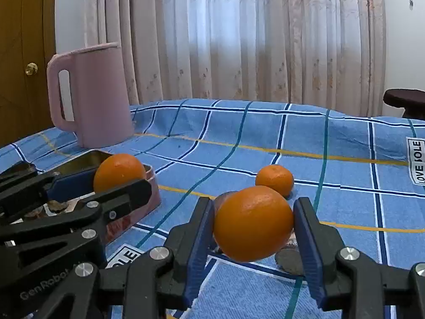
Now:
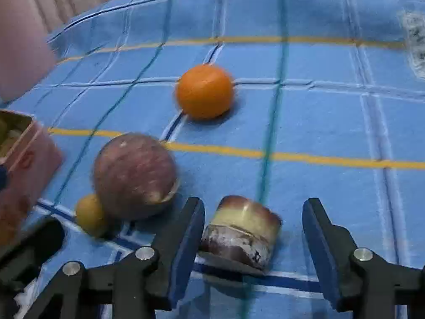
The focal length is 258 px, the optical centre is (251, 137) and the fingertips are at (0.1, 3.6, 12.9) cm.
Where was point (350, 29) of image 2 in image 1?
[371, 151]
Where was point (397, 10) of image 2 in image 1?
[405, 136]
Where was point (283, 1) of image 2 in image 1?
[326, 129]
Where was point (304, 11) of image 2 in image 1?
[340, 137]
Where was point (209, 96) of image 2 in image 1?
[279, 185]
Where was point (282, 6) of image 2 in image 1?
[326, 132]
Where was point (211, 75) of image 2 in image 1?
[280, 172]
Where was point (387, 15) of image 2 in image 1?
[398, 140]
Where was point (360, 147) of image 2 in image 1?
[367, 220]
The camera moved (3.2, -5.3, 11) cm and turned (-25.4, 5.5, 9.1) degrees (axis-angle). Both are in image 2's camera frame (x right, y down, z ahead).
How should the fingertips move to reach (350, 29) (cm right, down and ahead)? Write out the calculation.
Match in image 1: (371, 151)
Lens distortion: too large to triangulate
Depth ≈ 24.7 cm
Right of the camera ≈ 10.8 cm
Down from the camera ≈ -11.7 cm
Offset = (right, down, depth) − fingertips = (10.8, -11.7, 24.7) − (0.1, 3.6, 12.9) = (10.7, -15.3, 11.8) cm
Between the fingers? no
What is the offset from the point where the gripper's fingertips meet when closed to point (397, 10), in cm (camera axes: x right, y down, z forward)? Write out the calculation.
Match in image 1: (405, 136)
Lens distortion: too large to triangulate
Depth ≈ 22.8 cm
Right of the camera ≈ 16.3 cm
Down from the camera ≈ -14.2 cm
Offset = (right, down, depth) − fingertips = (16.3, -14.2, 22.8) − (0.1, 3.6, 12.9) = (16.2, -17.8, 9.9) cm
Between the fingers? no
